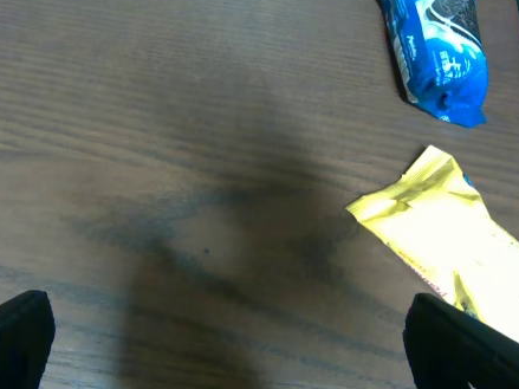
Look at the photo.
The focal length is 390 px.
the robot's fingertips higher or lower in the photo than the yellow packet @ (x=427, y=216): Lower
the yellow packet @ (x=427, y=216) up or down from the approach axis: Down
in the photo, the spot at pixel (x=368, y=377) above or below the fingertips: Below
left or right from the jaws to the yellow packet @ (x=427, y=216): Right
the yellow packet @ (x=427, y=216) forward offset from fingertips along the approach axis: 9cm
